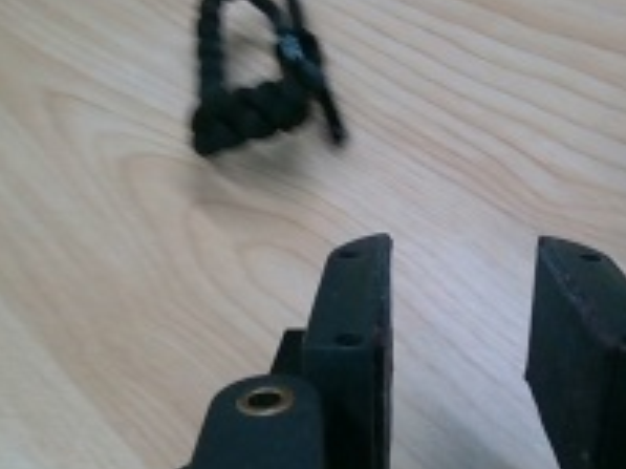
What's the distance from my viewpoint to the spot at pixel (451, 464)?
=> ~11.8 cm
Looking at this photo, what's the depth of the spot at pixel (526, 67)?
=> ~18.9 cm
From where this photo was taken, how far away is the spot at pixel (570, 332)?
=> ~7.8 cm
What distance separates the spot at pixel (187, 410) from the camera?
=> ~13.7 cm
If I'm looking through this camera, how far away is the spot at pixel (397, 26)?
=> ~21.4 cm
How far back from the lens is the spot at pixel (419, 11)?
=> ~21.8 cm
